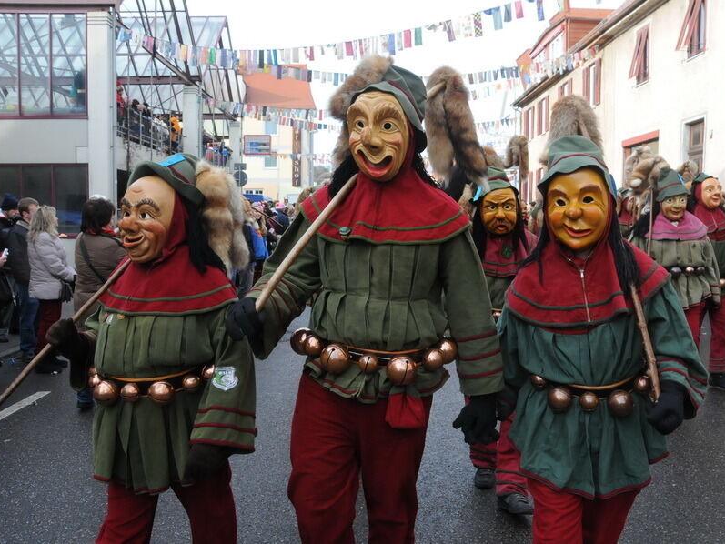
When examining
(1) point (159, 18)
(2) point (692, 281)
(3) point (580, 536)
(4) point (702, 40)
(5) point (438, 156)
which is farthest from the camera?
(1) point (159, 18)

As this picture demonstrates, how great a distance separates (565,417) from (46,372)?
6.11 meters

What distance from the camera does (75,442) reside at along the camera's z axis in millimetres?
4953

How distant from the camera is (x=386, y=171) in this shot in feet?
8.19

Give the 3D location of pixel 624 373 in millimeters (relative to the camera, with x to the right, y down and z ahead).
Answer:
(961, 372, 2533)

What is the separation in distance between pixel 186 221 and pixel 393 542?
1440 millimetres

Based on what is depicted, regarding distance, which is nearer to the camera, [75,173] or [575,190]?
[575,190]

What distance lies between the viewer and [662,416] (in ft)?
7.60

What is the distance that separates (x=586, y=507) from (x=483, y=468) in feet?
5.06

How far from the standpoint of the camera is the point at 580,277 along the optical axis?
8.44ft

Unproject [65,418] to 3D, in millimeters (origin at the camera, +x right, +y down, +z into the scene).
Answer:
(-2348, 1163, 5532)

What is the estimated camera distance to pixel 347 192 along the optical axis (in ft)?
8.59

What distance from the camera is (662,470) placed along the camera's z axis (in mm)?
4308

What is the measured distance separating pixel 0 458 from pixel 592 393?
3989mm

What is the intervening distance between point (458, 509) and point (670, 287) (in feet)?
6.01

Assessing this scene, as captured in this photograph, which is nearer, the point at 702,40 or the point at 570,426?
the point at 570,426

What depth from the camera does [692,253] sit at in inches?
221

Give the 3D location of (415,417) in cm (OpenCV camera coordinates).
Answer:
(18, 50, 239)

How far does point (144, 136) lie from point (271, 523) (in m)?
17.0

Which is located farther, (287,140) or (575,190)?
(287,140)

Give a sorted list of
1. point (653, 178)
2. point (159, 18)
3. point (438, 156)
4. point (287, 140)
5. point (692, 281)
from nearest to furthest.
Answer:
point (438, 156) < point (653, 178) < point (692, 281) < point (159, 18) < point (287, 140)

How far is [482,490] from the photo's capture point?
4033 millimetres

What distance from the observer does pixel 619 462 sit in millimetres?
2473
